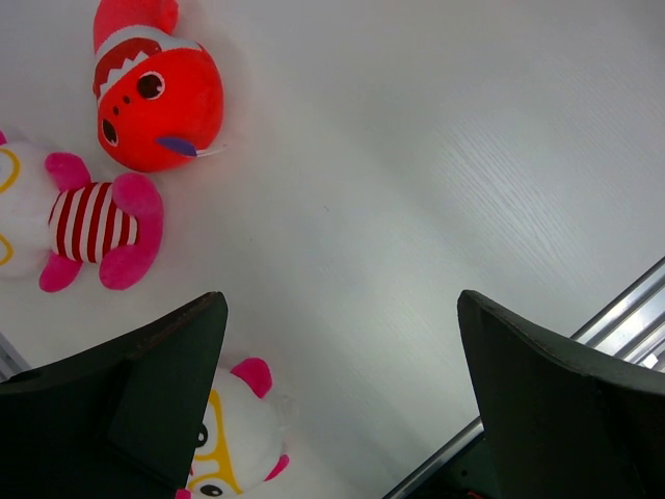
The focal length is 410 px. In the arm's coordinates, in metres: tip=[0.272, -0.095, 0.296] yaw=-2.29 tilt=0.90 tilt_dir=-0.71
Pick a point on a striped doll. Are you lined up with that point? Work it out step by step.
Striped doll: pixel (63, 218)
Spot straight below the gripper: (346, 276)
Error right in the image ≈ -0.252 m
Error up in the image ≈ 0.054 m
Image right, in the arm's axes = (cos(yaw), sin(yaw)) = (cos(-2.29), sin(-2.29)) = (-0.659, -0.752)
Image up, in the arm's axes = (-sin(yaw), cos(yaw)) = (0.752, -0.659)
Move = error right * image right + error up * image up = -0.252 * (-0.659, -0.752) + 0.054 * (0.752, -0.659) = (0.207, 0.154) m
New position = tip + move = (0.272, -0.095) + (0.207, 0.154) = (0.479, 0.059) m
Length of the move = sqrt(0.207^2 + 0.154^2) = 0.258 m
Lined up (within 0.02 m)? 0.258 >= 0.02, so no
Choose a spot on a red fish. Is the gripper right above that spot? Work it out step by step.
Red fish: pixel (158, 90)
Spot straight below the gripper: (346, 276)
Error right in the image ≈ -0.154 m
Error up in the image ≈ 0.156 m
Image right, in the arm's axes = (cos(yaw), sin(yaw)) = (cos(-2.29), sin(-2.29)) = (-0.659, -0.752)
Image up, in the arm's axes = (-sin(yaw), cos(yaw)) = (0.752, -0.659)
Move = error right * image right + error up * image up = -0.154 * (-0.659, -0.752) + 0.156 * (0.752, -0.659) = (0.219, 0.013) m
New position = tip + move = (0.272, -0.095) + (0.219, 0.013) = (0.491, -0.082) m
Length of the move = sqrt(0.219^2 + 0.013^2) = 0.219 m
Lined up (within 0.02 m)? 0.219 >= 0.02, so no
